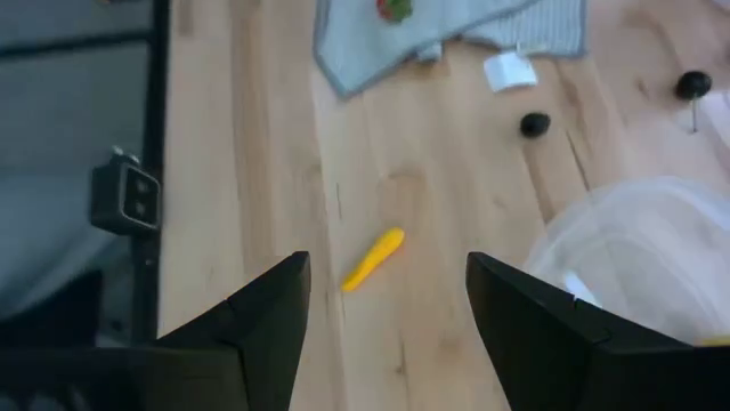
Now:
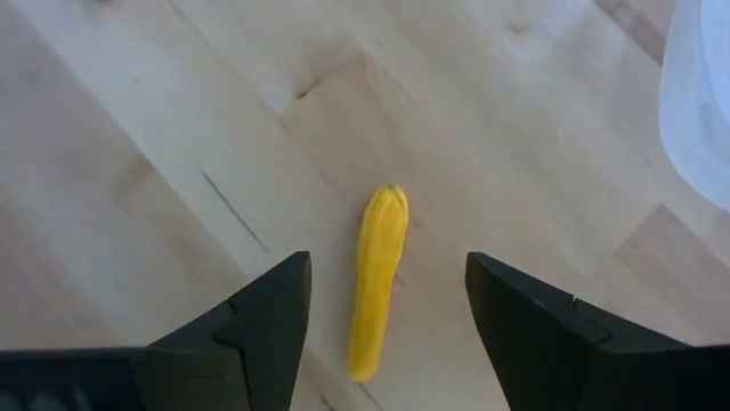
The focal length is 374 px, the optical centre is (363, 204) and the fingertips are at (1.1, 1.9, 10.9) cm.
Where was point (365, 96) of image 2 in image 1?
[415, 192]
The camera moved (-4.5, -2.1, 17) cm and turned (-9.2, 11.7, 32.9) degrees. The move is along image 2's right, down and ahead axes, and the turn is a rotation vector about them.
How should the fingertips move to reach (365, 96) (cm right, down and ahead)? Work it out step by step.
In image 1: (415, 192)
Lens distortion: small
Without the rotation = (415, 192) rotated by (9.2, -11.7, -32.9) degrees = (310, 129)
Parallax in x = 310 - 365 = -55 px
Pixels from centre = 310 - 363 = -53 px
Depth = (focal length * move right - pixels from centre * move ahead) / parallax = (374 * (-4.5) - (-53) * 17) / (-55) = (-1683 - (-901)) / (-55) = -782 / (-55) = 14.2 cm
Right of the camera = (x - centre x) * depth / focal length = (365 - 363) * 14.2 / 374 = 0.1 cm
Down from the camera = (y - centre y) * depth / focal length = (96 - 204) * 14.2 / 374 = -4.1 cm
Offset = (right, down, depth) - fingertips = (0.1, -4.1, 14.2) - (1.1, 1.9, 10.9) = (-1.0, -6.0, 3.3) cm
Between the fingers? no
